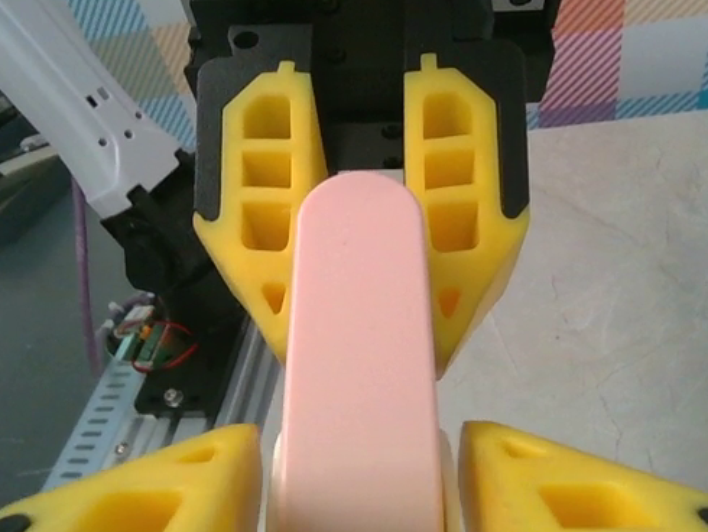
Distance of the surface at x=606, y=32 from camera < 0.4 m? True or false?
False.
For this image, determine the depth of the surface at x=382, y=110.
Approx. 0.16 m.
